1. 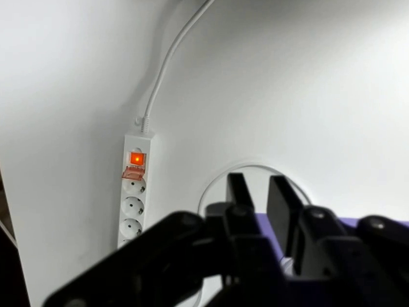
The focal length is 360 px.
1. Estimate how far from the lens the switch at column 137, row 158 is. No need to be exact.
0.58 m
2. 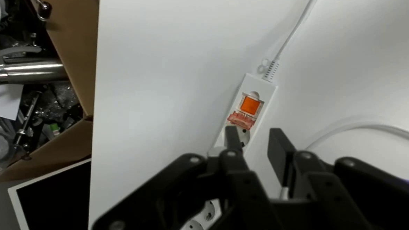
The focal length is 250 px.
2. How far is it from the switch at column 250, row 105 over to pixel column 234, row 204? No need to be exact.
0.28 m
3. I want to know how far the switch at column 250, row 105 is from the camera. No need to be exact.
0.36 m
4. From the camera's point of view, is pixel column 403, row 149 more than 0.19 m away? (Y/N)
Y
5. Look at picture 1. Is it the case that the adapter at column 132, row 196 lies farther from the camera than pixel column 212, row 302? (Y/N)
Y
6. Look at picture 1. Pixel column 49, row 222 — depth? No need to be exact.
0.68 m
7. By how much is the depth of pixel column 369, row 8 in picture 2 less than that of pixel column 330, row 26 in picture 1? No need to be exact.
0.23 m
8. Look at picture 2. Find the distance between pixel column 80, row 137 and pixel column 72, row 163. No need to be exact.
0.27 m
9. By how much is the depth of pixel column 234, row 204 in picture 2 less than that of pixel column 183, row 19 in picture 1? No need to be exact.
0.47 m
